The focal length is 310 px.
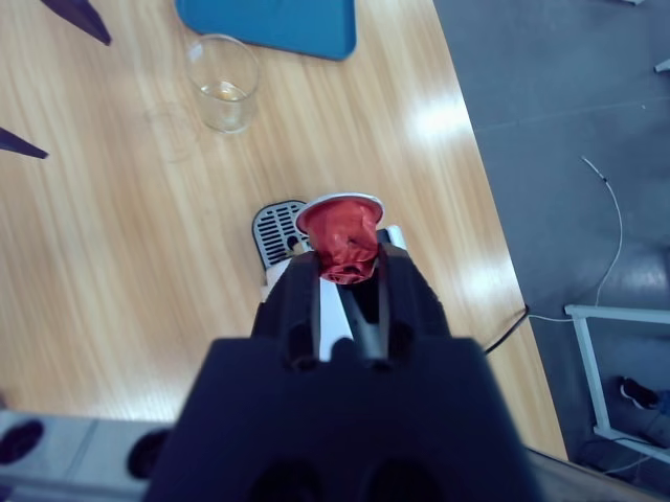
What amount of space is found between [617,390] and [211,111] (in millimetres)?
2437

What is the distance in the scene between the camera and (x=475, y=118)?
1.536 m

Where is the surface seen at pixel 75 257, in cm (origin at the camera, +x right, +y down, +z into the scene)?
(-28.3, -0.9, 32.5)

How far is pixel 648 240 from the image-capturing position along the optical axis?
199.8 centimetres

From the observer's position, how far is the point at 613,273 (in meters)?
1.837

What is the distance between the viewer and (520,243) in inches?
62.50

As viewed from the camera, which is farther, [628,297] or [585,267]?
[628,297]

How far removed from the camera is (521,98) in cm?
165.6

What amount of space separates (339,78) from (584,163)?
1990 mm

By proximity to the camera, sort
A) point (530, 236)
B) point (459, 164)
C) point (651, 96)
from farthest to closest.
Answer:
1. point (651, 96)
2. point (530, 236)
3. point (459, 164)

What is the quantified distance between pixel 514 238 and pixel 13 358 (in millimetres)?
1764

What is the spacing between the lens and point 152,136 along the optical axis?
0.360 metres

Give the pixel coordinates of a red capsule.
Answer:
(339, 240)

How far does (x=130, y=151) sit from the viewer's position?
1.149ft

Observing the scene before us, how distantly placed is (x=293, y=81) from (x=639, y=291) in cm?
247.3

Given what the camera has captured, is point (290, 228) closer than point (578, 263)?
Yes

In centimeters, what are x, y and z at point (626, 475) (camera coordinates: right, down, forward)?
(162.4, 120.3, 170.3)

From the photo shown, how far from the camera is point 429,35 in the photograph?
0.514 metres
